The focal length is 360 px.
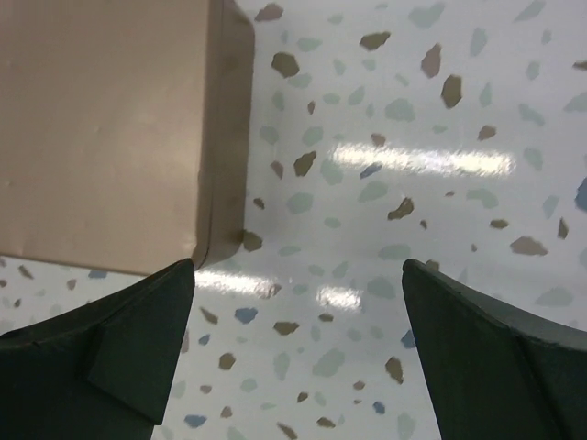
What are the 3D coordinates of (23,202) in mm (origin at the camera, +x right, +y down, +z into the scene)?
(-176, -15, 226)

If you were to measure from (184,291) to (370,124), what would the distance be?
0.544 feet

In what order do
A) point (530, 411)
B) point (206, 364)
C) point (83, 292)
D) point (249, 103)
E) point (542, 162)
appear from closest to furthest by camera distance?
1. point (530, 411)
2. point (542, 162)
3. point (249, 103)
4. point (206, 364)
5. point (83, 292)

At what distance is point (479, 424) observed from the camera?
8.7 cm

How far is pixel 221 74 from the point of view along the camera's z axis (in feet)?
0.682

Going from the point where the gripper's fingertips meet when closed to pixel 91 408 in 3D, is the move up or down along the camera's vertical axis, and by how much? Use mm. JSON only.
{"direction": "down", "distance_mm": 22}

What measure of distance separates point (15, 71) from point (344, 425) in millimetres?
322

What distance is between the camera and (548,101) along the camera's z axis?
21.6 cm

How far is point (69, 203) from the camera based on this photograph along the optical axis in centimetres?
21.8

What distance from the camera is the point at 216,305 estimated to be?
0.278 m

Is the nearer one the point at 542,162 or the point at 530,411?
the point at 530,411

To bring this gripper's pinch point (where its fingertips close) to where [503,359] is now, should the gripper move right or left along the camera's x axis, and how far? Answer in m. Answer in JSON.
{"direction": "right", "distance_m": 0.044}

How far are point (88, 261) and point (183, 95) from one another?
0.380 ft

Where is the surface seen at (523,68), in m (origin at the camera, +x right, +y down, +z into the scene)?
(0.136, -0.096, 0.217)

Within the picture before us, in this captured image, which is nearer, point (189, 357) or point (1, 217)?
point (1, 217)

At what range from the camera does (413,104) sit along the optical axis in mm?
234

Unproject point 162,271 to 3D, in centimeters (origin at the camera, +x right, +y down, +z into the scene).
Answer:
(-5.0, 1.7, 13.0)

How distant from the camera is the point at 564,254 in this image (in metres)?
0.220

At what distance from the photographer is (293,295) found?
26.3 centimetres

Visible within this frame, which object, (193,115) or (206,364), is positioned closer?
(193,115)

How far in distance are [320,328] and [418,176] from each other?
0.414 feet

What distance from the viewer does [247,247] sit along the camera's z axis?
0.881 ft

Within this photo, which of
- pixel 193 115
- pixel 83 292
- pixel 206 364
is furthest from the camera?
pixel 83 292

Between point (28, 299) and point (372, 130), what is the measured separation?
330mm

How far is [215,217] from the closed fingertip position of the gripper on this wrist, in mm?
90

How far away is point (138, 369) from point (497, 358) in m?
0.091

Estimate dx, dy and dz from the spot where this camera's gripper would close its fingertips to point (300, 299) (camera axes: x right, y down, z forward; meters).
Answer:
(0.001, 0.036, 0.113)
